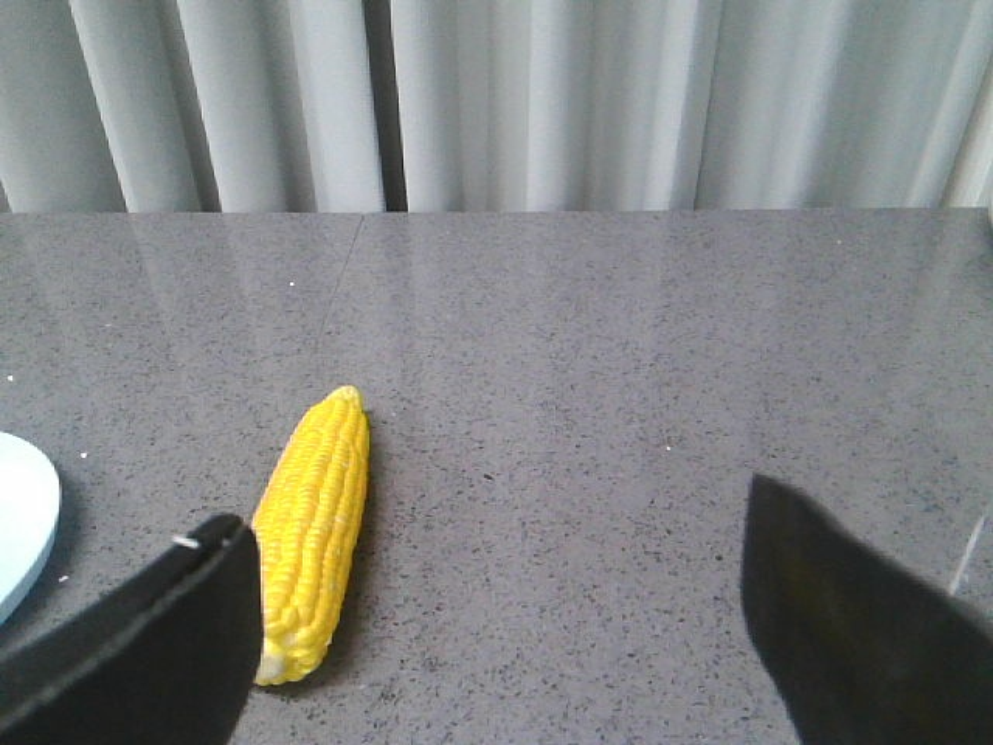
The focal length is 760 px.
1. On a centred gripper, which side is a bumper pad against the plate near x=28, y=480 least needed, right or left?
Right
2. If you pull the plate near x=28, y=480 toward the centre of the photo, on which side of it are you, left or right?
Right
3. The corn sits toward which compass direction, west or east, if this photo was taken with the camera level and looking south?
East
4. Which way should the gripper drift, right or left, to bump into the corn?
Left
